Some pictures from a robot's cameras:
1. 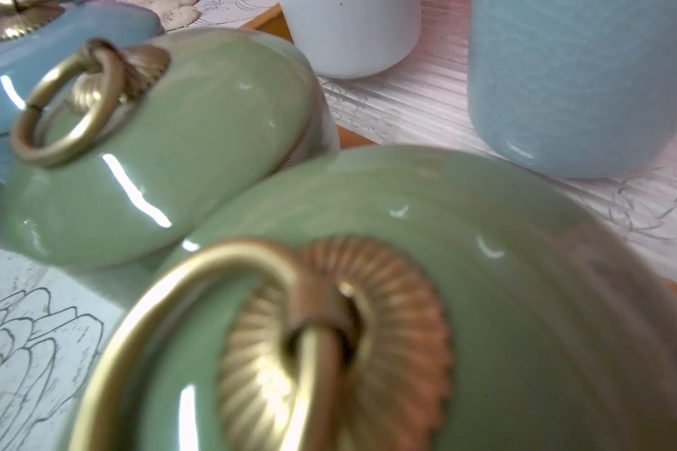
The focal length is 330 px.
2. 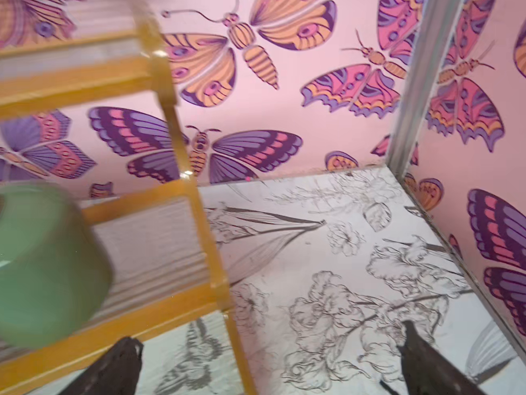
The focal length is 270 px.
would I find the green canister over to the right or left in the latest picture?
left
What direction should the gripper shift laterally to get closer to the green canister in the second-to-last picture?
right
